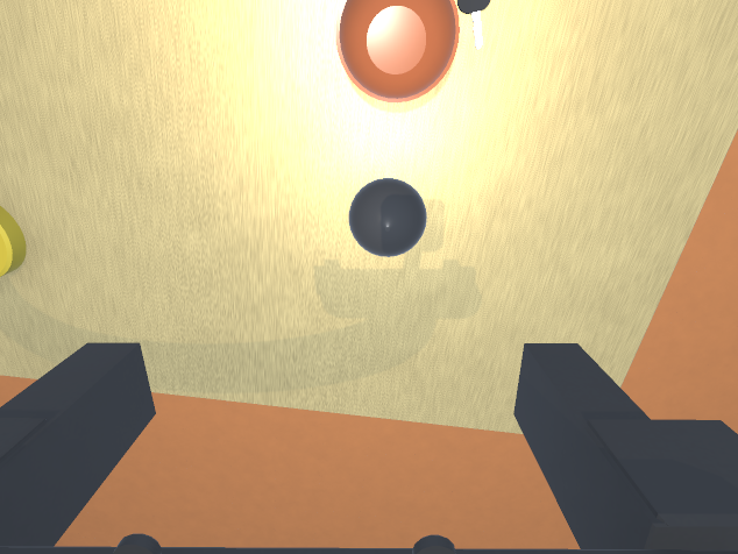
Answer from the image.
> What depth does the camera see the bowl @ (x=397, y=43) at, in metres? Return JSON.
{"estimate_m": 0.330}
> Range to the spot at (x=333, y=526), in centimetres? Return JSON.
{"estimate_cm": 175.6}
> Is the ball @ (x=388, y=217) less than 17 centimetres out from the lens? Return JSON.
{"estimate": false}
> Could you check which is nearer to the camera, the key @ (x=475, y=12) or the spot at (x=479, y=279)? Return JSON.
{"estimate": "key @ (x=475, y=12)"}
